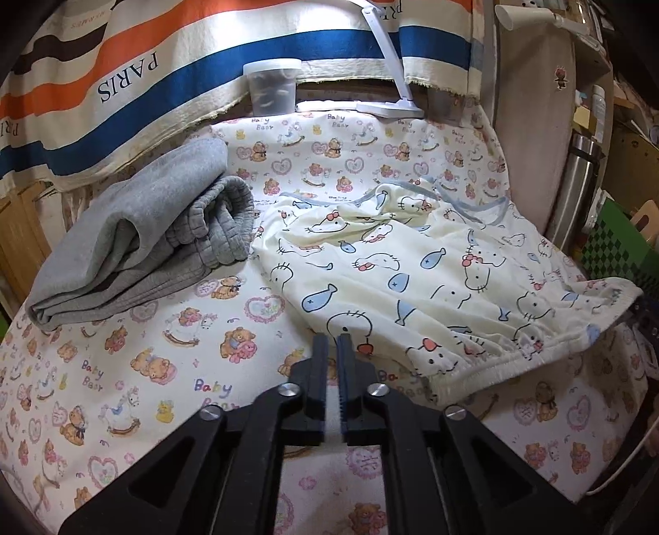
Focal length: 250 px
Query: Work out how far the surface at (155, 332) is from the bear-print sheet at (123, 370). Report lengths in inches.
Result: 1.9
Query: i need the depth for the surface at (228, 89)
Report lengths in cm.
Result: 32.0
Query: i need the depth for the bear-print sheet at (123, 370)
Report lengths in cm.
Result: 14.9
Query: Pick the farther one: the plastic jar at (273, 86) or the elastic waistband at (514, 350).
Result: plastic jar
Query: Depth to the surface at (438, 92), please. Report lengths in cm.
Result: 37.4
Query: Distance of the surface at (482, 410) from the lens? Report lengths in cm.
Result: 13.9
